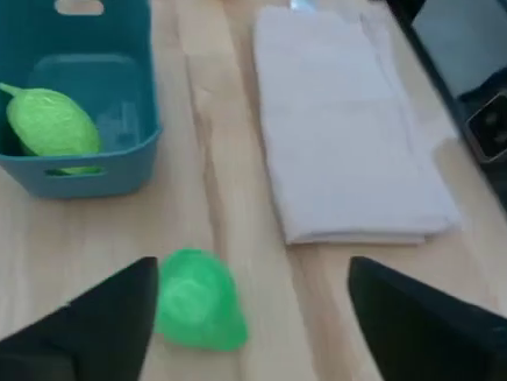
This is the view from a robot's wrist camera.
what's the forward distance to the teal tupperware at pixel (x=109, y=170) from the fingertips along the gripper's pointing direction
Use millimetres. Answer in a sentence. The along-axis distance from the fingertips to the teal tupperware at pixel (x=109, y=170) works out to 111 millimetres.
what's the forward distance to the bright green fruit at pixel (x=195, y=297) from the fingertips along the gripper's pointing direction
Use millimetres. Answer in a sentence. The along-axis distance from the fingertips to the bright green fruit at pixel (x=195, y=297) works out to 62 millimetres.
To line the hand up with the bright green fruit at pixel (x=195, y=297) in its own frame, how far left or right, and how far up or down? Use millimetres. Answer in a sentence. The sideways and vertical offset from the gripper's axis to the bright green fruit at pixel (x=195, y=297) is 23 millimetres to the left and 47 millimetres down.
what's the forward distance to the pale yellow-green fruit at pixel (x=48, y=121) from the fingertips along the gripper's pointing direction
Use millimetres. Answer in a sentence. The along-axis distance from the fingertips to the pale yellow-green fruit at pixel (x=48, y=121) works out to 123 millimetres.
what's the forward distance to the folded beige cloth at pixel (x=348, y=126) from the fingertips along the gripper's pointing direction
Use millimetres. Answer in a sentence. The along-axis distance from the fingertips to the folded beige cloth at pixel (x=348, y=126) works out to 206 millimetres.
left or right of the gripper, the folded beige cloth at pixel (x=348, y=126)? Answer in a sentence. Compared with the jaws, the folded beige cloth at pixel (x=348, y=126) is off to the right.
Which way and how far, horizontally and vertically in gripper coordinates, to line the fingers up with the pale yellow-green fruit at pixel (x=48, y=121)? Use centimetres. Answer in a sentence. Aligning the claw with the pale yellow-green fruit at pixel (x=48, y=121) in gripper coordinates takes 11.1 centimetres to the left and 3.0 centimetres up.
